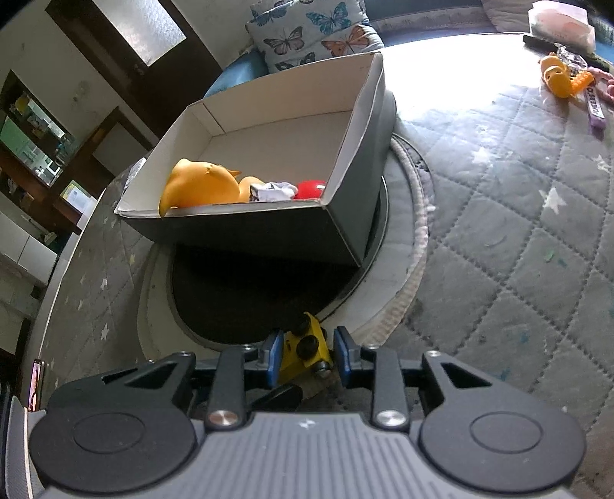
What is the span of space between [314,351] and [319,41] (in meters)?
1.51

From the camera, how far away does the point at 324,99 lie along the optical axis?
275 mm

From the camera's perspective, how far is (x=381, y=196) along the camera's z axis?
220mm

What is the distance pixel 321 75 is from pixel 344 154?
0.16m

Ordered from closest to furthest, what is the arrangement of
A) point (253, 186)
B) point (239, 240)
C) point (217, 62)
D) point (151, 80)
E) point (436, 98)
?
point (253, 186) → point (239, 240) → point (436, 98) → point (217, 62) → point (151, 80)

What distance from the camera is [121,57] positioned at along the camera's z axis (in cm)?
150.7

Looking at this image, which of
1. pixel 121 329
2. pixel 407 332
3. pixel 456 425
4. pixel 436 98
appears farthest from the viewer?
pixel 121 329

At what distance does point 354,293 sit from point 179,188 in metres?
0.15

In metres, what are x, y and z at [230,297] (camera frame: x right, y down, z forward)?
(-0.064, 0.027, 0.234)

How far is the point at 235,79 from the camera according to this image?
3.472ft

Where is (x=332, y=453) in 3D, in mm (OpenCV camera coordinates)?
(5, 35, 45)

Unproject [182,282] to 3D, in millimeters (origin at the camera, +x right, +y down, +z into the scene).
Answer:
(-126, 17, 272)

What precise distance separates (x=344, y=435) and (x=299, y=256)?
16.5cm

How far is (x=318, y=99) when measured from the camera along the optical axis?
0.917 ft

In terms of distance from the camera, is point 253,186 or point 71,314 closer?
point 253,186

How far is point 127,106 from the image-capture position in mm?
1767

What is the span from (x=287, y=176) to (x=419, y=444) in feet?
0.85

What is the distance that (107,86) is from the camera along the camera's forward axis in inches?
61.11

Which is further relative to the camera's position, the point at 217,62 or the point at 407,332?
the point at 217,62

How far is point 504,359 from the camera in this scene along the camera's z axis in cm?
12.3

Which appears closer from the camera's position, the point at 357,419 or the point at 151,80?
the point at 357,419

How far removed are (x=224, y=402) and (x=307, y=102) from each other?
315 millimetres

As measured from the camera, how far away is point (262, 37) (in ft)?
3.75
